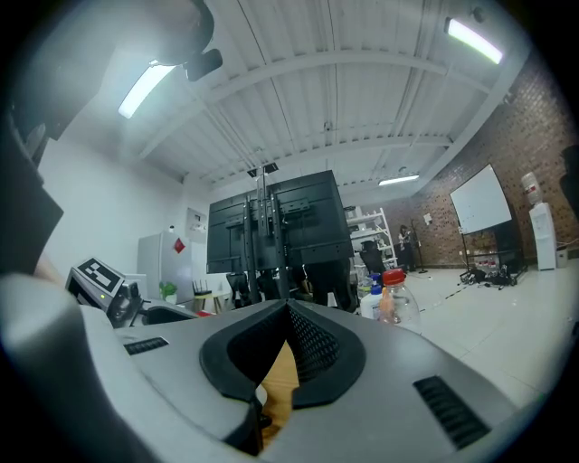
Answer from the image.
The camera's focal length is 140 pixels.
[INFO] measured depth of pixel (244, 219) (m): 1.0
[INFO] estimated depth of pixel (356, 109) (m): 1.6
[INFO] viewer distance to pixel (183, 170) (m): 2.3
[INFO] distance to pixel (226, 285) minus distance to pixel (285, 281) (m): 1.9
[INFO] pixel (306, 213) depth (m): 1.0
